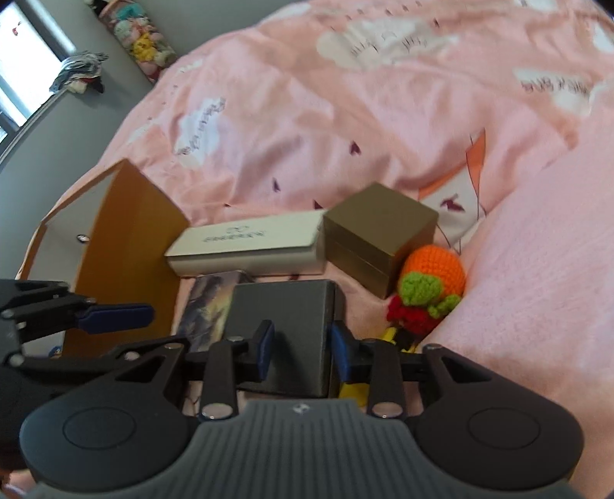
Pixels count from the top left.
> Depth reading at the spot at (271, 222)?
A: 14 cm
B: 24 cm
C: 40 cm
B: 24 cm
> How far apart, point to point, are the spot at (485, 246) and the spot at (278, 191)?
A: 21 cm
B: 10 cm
A: 21 cm
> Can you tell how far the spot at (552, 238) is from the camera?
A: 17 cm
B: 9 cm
B: 9 cm
